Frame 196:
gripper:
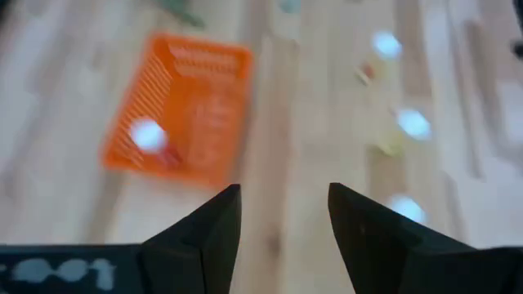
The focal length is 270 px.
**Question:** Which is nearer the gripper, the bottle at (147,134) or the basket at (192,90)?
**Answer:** The bottle is the nearer one.

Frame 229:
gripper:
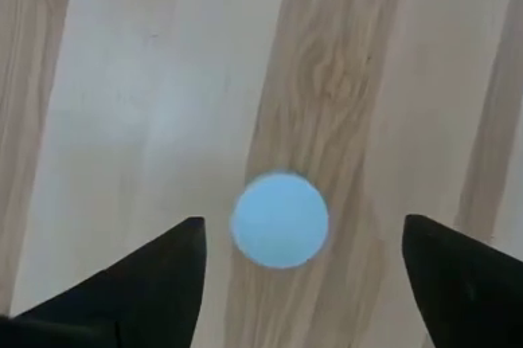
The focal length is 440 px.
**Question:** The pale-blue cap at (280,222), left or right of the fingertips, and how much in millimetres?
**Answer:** 7 millimeters left, approximately.

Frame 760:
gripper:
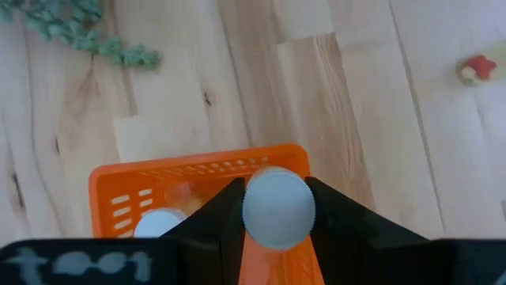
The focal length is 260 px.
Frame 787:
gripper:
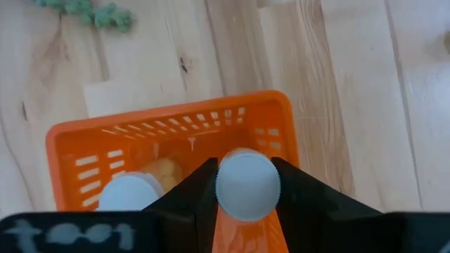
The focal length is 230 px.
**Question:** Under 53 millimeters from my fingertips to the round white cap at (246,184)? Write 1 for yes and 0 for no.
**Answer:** 1

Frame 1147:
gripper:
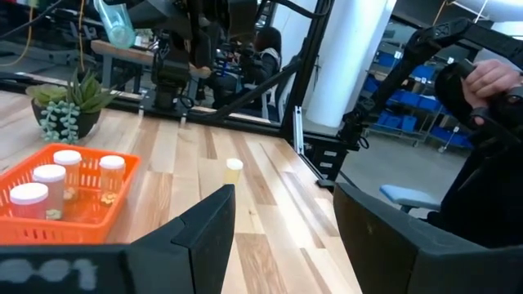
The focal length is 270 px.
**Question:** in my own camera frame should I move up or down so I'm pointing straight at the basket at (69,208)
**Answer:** It's down.

